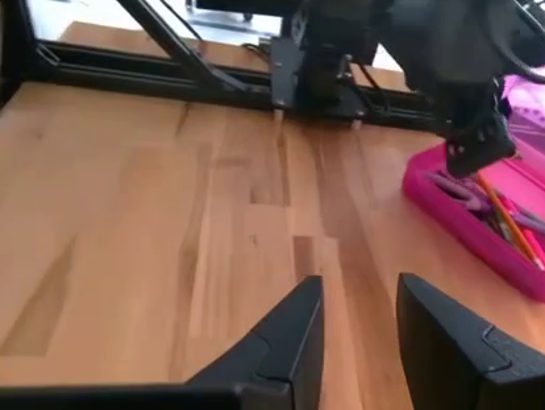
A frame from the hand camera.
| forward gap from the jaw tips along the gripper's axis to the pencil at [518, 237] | 0.33 metres |
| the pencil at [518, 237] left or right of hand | Right |
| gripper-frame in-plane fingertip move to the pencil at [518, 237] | Right: 0.21 metres, down: 0.12 metres |
